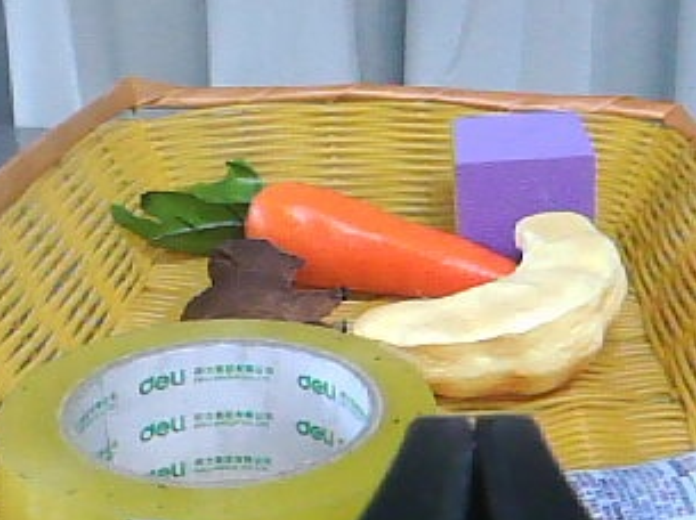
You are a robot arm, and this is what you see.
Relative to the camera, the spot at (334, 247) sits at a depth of 44.3 centimetres.
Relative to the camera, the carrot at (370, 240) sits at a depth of 44.4 centimetres.
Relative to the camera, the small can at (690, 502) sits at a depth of 23.9 centimetres.
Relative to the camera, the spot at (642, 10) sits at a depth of 71.7 centimetres.
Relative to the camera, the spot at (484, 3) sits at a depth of 70.6 centimetres.
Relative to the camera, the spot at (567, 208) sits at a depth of 44.7 centimetres.
